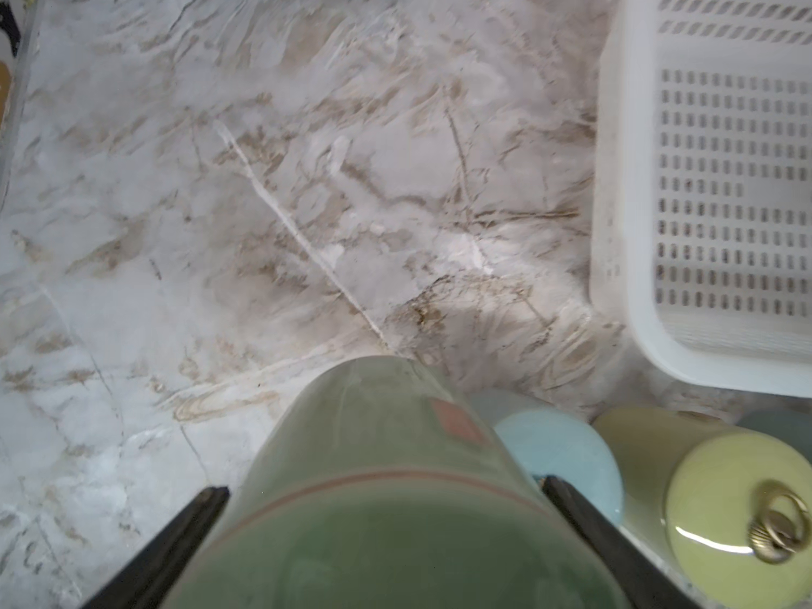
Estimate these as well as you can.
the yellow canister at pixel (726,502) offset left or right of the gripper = right 156 mm
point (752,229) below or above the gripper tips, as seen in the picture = above
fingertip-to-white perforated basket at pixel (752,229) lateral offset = right 272 mm
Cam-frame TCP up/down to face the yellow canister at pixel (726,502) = down
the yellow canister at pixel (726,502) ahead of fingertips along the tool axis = 47 mm
